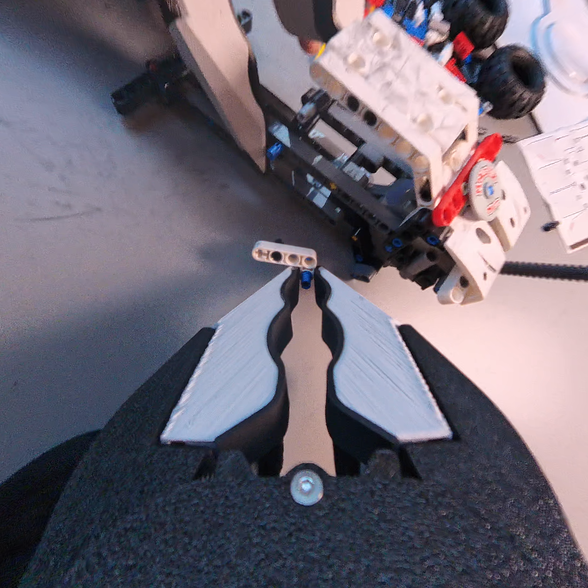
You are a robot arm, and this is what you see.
What's the camera's distance to point (x=468, y=155)?
The depth of point (x=468, y=155) is 119 mm.
How much distance separates the camera from point (x=94, y=79)?
In camera coordinates, point (x=94, y=79) has a depth of 165 mm.
depth check: point (x=115, y=53) vs point (x=262, y=296), which is farther
Checking point (x=115, y=53) against point (x=262, y=296), the farther from the camera turns out to be point (x=115, y=53).
What's the depth to point (x=498, y=504)?
The camera sees point (x=498, y=504) at a depth of 50 mm.
Tell me how far it is between point (x=498, y=504) and point (x=60, y=447).
Straight-line distance, point (x=498, y=504) to point (x=60, y=447): 154 mm.
Please report the distance between the lens and point (x=258, y=151).
The range from the camera to point (x=258, y=151) is 146 mm.
